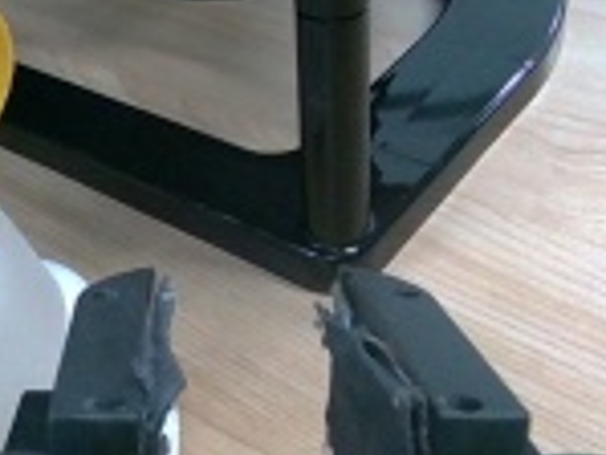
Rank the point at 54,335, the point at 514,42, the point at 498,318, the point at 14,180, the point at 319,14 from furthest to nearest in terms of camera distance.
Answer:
1. the point at 514,42
2. the point at 14,180
3. the point at 498,318
4. the point at 319,14
5. the point at 54,335

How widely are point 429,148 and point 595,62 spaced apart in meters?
0.083

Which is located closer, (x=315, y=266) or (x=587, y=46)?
(x=315, y=266)

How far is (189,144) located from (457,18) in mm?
104

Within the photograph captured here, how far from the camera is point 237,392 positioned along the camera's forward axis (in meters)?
0.210

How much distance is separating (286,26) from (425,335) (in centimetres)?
25.5

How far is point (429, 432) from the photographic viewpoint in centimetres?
7.7

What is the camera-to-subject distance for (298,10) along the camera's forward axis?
18.7cm

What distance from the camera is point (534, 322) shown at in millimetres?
224

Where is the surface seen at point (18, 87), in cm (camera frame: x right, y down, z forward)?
(-9.6, -4.8, 29.2)

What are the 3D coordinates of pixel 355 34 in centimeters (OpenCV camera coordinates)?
(1.0, -4.0, 19.0)

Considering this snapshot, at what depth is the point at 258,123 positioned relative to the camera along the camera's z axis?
0.289 metres

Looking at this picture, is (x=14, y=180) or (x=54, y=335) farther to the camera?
(x=14, y=180)

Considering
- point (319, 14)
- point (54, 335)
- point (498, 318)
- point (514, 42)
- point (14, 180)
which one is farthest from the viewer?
point (514, 42)

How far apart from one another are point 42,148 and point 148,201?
4.5 cm

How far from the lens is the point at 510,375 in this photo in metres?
0.212

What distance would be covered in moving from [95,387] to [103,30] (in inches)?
11.12

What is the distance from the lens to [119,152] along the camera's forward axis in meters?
0.263

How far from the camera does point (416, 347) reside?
0.087 m

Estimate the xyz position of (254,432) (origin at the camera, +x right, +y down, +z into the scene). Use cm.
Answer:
(-1.2, 4.7, 20.1)

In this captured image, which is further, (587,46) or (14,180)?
(587,46)

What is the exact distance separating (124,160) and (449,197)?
9.4 centimetres

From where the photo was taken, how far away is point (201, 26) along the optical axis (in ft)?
1.099
